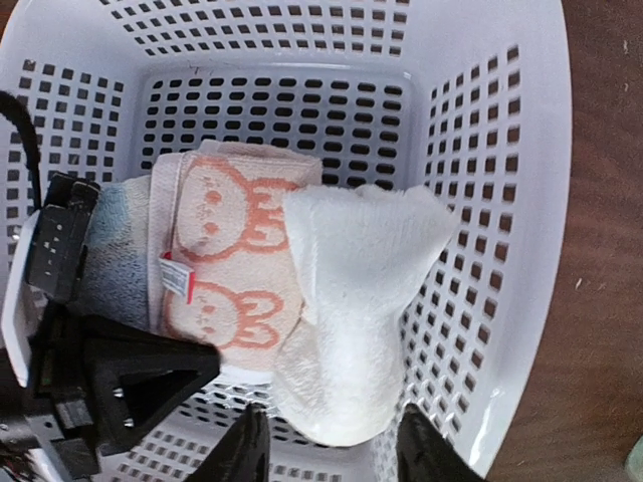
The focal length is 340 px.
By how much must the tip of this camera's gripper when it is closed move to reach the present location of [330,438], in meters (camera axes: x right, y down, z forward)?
(0.000, 0.049, 0.064)

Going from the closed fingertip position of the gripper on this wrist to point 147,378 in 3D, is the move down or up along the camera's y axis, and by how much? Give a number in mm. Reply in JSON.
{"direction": "down", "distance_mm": 24}

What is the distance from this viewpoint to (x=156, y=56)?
181 millimetres

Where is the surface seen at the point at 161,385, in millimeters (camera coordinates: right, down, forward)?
(-92, 82, 164)

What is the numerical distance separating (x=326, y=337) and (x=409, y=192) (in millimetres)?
70

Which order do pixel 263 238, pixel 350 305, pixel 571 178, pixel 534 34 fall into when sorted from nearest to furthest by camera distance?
1. pixel 534 34
2. pixel 350 305
3. pixel 263 238
4. pixel 571 178

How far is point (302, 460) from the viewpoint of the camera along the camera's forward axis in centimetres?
22.9

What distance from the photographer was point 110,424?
0.128 m

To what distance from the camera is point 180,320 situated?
0.166m

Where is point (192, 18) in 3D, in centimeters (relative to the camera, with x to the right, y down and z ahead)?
(-7.0, -11.5, 14.3)

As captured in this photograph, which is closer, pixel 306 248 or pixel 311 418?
pixel 306 248

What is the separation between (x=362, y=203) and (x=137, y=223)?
0.114 meters

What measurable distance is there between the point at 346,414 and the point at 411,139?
0.149 m

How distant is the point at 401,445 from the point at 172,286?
0.415 ft

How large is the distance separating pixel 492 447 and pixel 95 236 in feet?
0.662

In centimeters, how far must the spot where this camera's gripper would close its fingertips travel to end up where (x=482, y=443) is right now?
6.0

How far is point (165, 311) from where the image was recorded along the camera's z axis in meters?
0.168

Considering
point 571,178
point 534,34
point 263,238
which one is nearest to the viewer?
point 534,34

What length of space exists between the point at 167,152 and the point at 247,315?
0.127 m

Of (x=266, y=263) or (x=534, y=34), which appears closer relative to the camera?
(x=534, y=34)

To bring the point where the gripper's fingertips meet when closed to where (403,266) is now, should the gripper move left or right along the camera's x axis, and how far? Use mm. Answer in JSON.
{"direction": "right", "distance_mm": 28}

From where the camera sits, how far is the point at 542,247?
0.088 metres

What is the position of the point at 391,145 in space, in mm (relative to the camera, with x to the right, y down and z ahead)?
(37, -54, 188)

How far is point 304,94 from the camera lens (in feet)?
0.625

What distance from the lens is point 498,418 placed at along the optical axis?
0.323 ft

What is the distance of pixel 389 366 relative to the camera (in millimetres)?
143
